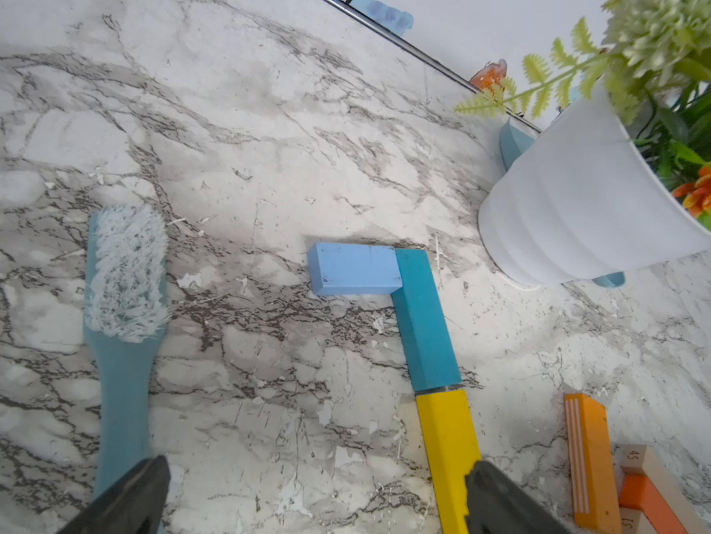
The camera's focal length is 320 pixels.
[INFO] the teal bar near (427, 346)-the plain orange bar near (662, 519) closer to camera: teal bar
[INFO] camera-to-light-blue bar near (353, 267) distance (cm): 20.4
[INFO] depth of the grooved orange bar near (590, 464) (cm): 22.9
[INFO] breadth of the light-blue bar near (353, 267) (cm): 3.1
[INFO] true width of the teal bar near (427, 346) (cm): 3.2
